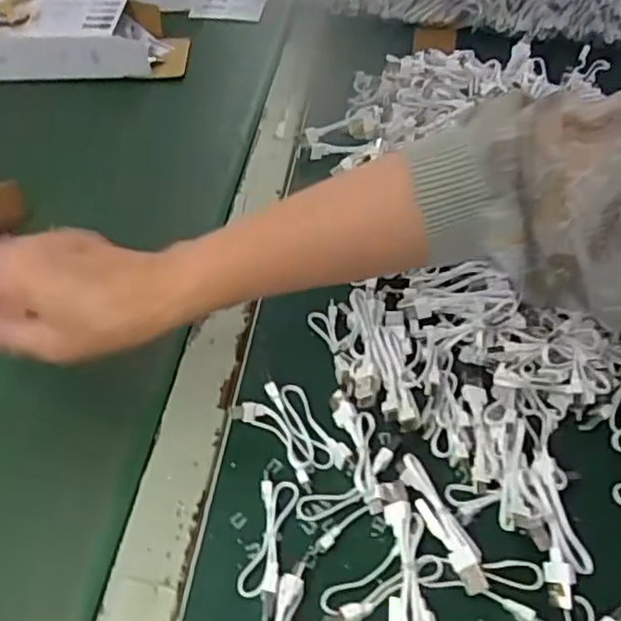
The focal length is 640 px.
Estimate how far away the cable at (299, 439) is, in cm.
39.4
